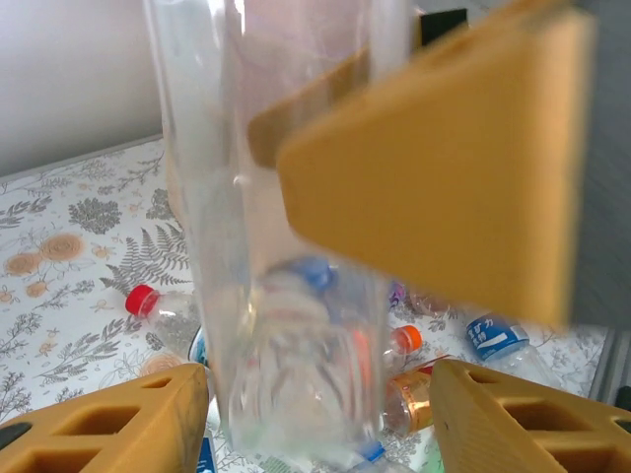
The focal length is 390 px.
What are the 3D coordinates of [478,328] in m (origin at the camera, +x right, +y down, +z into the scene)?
(0.216, 0.119, 0.499)

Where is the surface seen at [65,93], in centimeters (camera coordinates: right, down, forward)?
(-32.5, -19.0, 50.9)

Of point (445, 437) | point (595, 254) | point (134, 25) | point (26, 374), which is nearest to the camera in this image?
point (595, 254)

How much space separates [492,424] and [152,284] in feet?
1.446

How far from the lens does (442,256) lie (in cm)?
5.0

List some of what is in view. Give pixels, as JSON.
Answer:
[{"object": "bottle", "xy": [286, 246]}]

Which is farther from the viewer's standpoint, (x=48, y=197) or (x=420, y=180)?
(x=48, y=197)

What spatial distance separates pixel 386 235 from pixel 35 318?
17.62 inches

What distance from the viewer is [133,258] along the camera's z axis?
0.461 metres

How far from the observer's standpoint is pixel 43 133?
0.523 meters

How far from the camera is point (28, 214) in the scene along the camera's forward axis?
0.459 m

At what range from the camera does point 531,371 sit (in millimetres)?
516

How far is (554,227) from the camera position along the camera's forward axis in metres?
0.042

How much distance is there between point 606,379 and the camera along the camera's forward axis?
55.5 cm

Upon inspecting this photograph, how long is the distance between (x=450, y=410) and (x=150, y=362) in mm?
376

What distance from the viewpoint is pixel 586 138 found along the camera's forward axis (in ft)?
0.130

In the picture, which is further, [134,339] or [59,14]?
[59,14]

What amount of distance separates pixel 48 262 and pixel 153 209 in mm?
137
